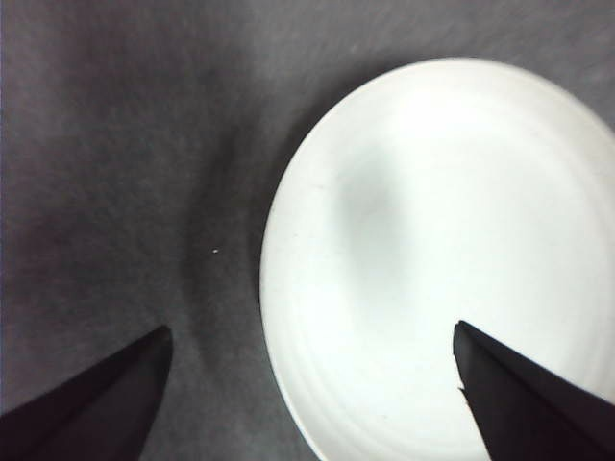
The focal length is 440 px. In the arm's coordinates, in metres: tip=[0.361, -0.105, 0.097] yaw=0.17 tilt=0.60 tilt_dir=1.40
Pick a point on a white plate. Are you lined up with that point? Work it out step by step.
White plate: at (453, 251)
Going straight down, the gripper lands at: (287, 331)
Gap right in the picture: about 0.086 m
Gap up in the picture: about 0.037 m
Picture right, in the arm's axes = (cos(yaw), sin(yaw)) = (cos(0.17), sin(0.17)) = (0.986, 0.169)
Picture up, in the arm's axes = (-sin(yaw), cos(yaw)) = (-0.169, 0.986)
Move = gap right * picture right + gap up * picture up = 0.086 * (0.986, 0.169) + 0.037 * (-0.169, 0.986) = (0.079, 0.051) m
Goal = tip + move = (0.361, -0.105) + (0.079, 0.051) = (0.440, -0.054) m
Length of the move = sqrt(0.079^2 + 0.051^2) = 0.094 m
Lined up (within 0.02 m)? 0.094 >= 0.02, so no
